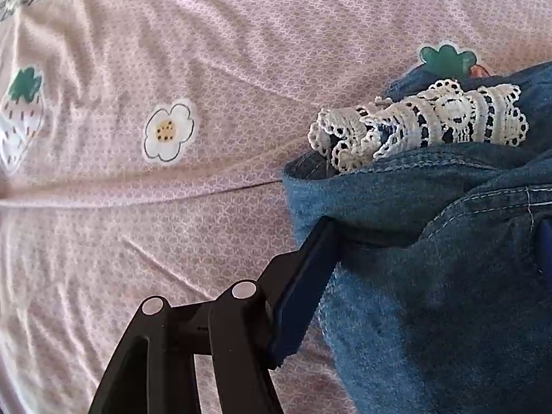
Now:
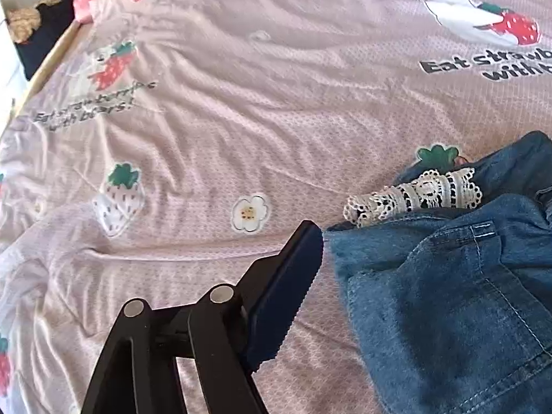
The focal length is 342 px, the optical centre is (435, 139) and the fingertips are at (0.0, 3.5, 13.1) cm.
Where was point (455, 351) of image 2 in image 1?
[500, 387]
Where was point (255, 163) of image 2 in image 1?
[184, 54]
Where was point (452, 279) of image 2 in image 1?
[491, 271]
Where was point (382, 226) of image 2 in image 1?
[385, 175]
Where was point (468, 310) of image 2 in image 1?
[522, 319]
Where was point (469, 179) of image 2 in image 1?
[514, 102]
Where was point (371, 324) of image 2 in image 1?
[360, 334]
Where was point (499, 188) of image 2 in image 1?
[545, 120]
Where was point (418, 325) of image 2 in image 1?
[440, 344]
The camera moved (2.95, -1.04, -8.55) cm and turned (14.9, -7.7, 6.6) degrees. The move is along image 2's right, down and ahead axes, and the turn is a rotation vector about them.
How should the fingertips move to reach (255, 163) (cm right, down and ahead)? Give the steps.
In image 1: (184, 54)
Lens distortion: too large to triangulate
Estimated depth ~ 25.6 cm
Right of the camera ~ -15.0 cm
Down from the camera ~ 2.0 cm
Offset = (right, down, depth) - fingertips = (-15.0, 2.0, 25.6) - (0.0, 3.5, 13.1) = (-15.0, -1.5, 12.5) cm
If I closed now, would that point be between the fingertips? no
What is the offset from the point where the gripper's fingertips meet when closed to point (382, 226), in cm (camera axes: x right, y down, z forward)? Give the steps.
In image 1: (385, 175)
Lens distortion: small
Without the rotation = (385, 175) rotated by (-14.9, 7.7, -6.6) degrees = (440, 272)
Shift in x = 440 - 382 = 58 px
Pixels from centre = 440 - 435 = 5 px
Depth = (focal length * move right - pixels from centre * move ahead) / shift = (342 * 2.95 - 5 * (-8.55)) / 58 = (1008.9 - (-42.75)) / 58 = 1051.65 / 58 = 18.1 cm
Right of the camera = (x - centre x) * depth / focal length = (382 - 435) * 18.1 / 342 = -2.8 cm
Down from the camera = (y - centre y) * depth / focal length = (226 - 139) * 18.1 / 342 = 4.6 cm
Offset = (right, down, depth) - fingertips = (-2.8, 4.6, 18.1) - (0.0, 3.5, 13.1) = (-2.8, 1.1, 5.0) cm
If I closed now, would that point be between the fingertips? no
